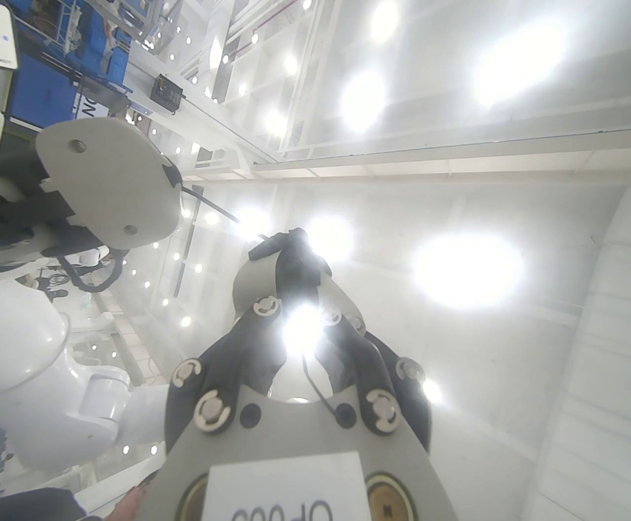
Input: please estimate depth for the spot at (x=122, y=355)
I need it in feet.
Output: The camera is 21.5 feet from the spot at (x=122, y=355).
Input: Give me the range from the camera to the spot at (x=66, y=53). I need it in feet.
Output: Around 11.9 feet.
Input: the spot at (x=497, y=505) or the spot at (x=48, y=37) nearer to camera
Output: The spot at (x=48, y=37), I think.
Input: From the camera's point of view, which is nearer: the spot at (x=345, y=138) or the spot at (x=183, y=152)?
Output: It's the spot at (x=345, y=138).
Input: At what distance from the camera does the spot at (x=564, y=70) appear in feet?
Output: Depth: 11.1 feet.
Input: Estimate the real-world distance between the spot at (x=564, y=70) and the spot at (x=122, y=355). I need it in feet.
Output: Straight line: 37.7 feet.
